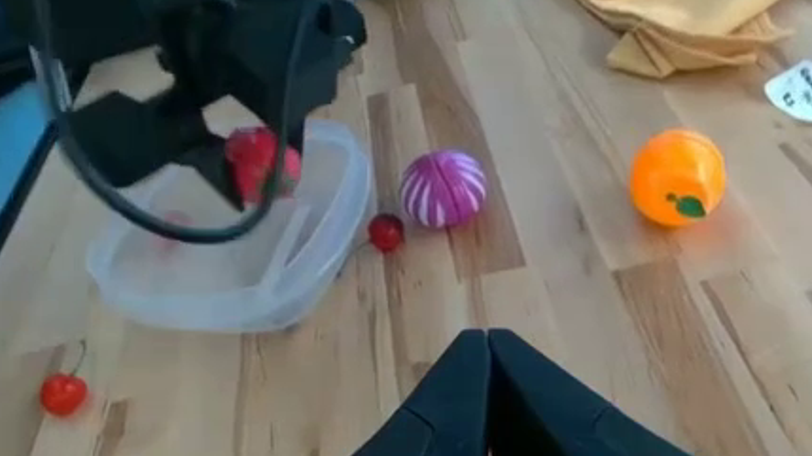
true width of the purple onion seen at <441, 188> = 5.6 cm
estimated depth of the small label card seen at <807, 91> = 42.9 cm
